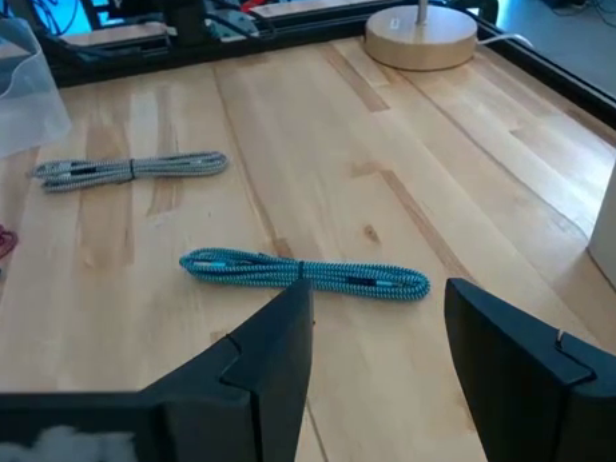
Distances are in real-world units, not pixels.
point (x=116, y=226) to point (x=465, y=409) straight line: 29.1 cm
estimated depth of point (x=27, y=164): 43.6 cm
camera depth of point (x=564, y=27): 274.6 cm
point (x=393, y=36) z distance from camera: 51.9 cm
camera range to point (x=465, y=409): 23.2 cm
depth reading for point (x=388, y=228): 33.5 cm
